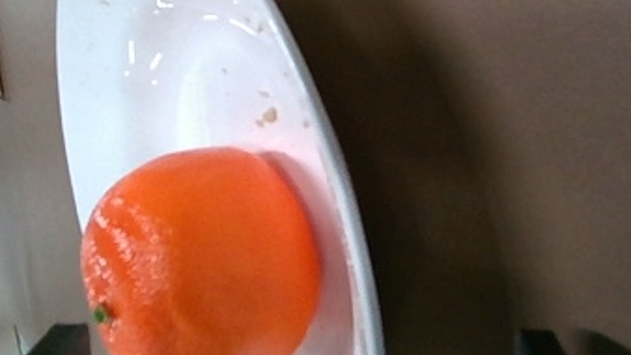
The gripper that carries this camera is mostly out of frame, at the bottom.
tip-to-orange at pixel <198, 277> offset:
0.030 m left, then 0.007 m up, then 0.022 m forward
